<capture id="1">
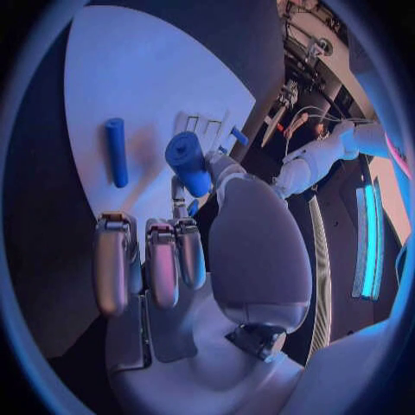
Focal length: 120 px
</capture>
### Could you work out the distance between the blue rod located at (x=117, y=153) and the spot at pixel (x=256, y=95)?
roughly 35.0 cm

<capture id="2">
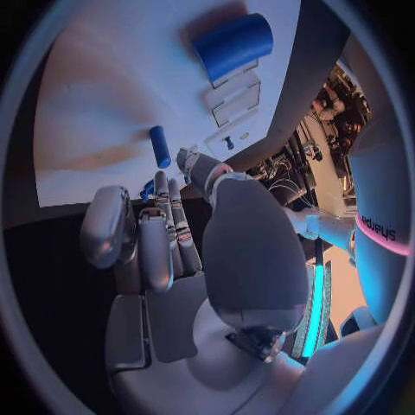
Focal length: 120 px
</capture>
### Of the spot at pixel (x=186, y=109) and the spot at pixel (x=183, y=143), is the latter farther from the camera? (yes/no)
yes

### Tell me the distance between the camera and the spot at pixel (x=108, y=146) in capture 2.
roughly 10.7 cm

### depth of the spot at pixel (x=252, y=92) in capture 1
roughly 22.5 cm

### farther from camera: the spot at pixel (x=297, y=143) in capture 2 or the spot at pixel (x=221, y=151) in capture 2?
the spot at pixel (x=297, y=143) in capture 2

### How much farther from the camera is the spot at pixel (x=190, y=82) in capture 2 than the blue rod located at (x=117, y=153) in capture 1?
2.1 cm

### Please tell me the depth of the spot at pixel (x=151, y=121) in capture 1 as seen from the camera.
roughly 9.9 cm

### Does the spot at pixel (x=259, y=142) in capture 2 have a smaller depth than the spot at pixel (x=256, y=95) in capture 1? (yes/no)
no

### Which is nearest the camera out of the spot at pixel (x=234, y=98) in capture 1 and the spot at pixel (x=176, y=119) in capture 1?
the spot at pixel (x=176, y=119) in capture 1

